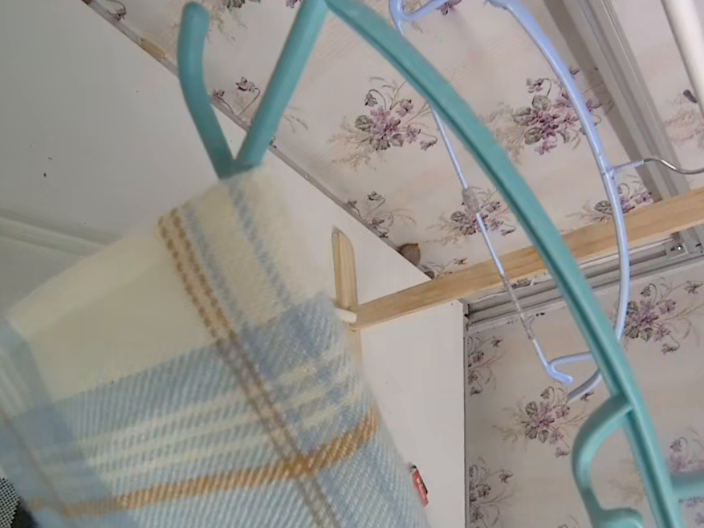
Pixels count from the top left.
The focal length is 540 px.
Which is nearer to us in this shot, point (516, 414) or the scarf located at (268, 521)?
the scarf located at (268, 521)
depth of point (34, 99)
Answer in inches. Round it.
around 19in
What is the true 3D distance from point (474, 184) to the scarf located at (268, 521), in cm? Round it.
around 66cm
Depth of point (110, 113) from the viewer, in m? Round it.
around 0.54m
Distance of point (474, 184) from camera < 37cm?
no
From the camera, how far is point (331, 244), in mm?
around 728mm
